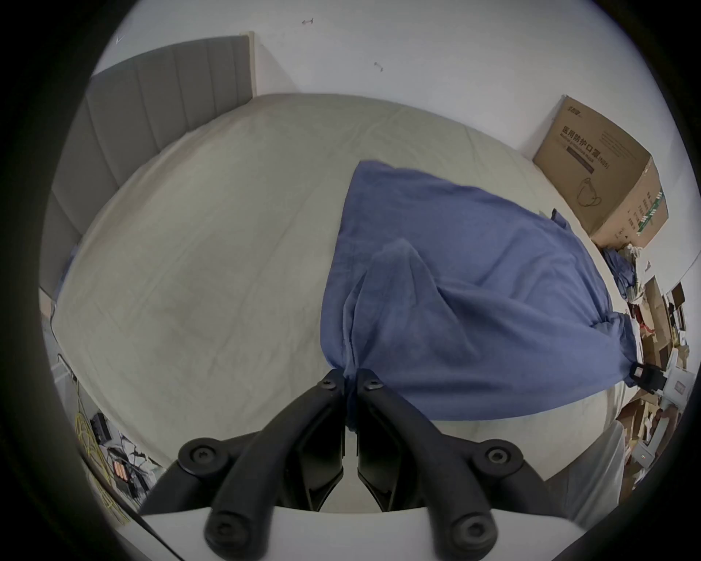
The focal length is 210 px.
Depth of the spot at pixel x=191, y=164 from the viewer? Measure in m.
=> About 0.289m from the camera.
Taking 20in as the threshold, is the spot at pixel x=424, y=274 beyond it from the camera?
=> No.
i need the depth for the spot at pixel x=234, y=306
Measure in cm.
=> 16.2cm from the camera.
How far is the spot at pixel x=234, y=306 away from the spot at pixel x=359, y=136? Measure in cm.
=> About 41.3cm apart.
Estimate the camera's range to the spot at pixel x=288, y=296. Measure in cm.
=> Looks like 17.3cm.
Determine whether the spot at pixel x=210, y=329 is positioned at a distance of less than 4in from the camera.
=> No.
